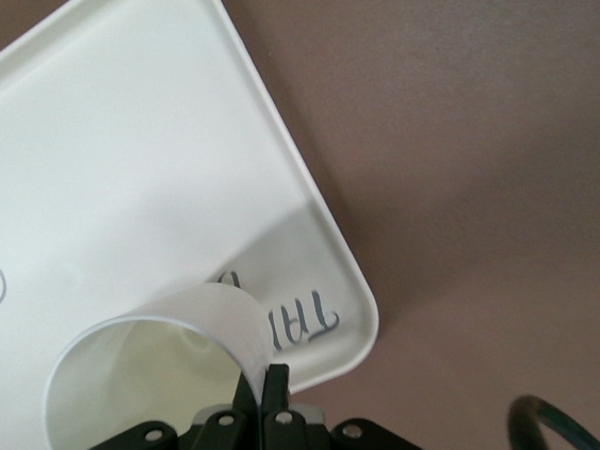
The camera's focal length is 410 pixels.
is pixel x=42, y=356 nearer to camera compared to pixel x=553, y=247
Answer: no
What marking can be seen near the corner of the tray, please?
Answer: Dark grey, script-like lettering
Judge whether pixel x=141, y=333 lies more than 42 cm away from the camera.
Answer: no
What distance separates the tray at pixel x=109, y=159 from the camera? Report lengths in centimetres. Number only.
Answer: 21.0
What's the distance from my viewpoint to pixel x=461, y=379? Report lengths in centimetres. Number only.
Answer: 21.9
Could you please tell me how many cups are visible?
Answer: There is one cup visible.
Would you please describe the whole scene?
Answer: A white tray with rounded corners rests on a plain brown surface, and a white cup is held by a black gripper at the bottom of the view. Part of some dark lettering shows on the tray beside the cup, and a dark, curved cable-like object appears in the lower right corner.
